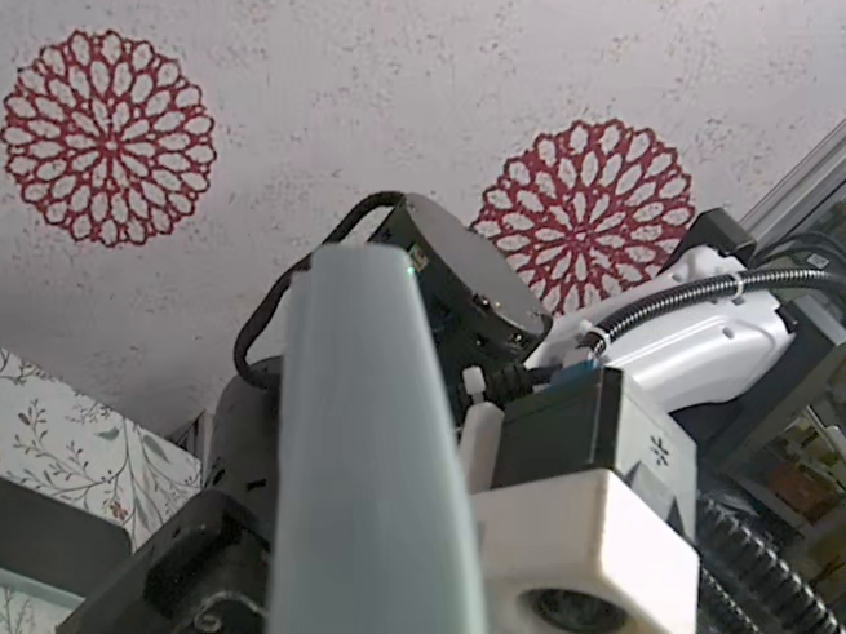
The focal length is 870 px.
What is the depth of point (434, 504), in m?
0.065
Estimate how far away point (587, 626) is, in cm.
17.2
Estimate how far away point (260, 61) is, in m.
0.684
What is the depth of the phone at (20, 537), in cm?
59.2
